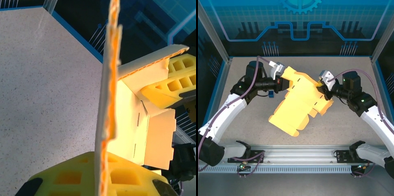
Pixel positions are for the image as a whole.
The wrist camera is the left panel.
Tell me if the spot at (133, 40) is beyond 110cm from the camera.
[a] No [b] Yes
[a] No
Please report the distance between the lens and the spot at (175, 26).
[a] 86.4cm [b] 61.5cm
[b] 61.5cm
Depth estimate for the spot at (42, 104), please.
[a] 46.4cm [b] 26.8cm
[a] 46.4cm
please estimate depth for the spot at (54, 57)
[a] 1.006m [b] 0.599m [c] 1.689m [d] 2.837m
[b] 0.599m
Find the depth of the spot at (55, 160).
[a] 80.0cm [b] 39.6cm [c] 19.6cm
[b] 39.6cm
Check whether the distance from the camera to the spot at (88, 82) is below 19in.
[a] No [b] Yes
[a] No
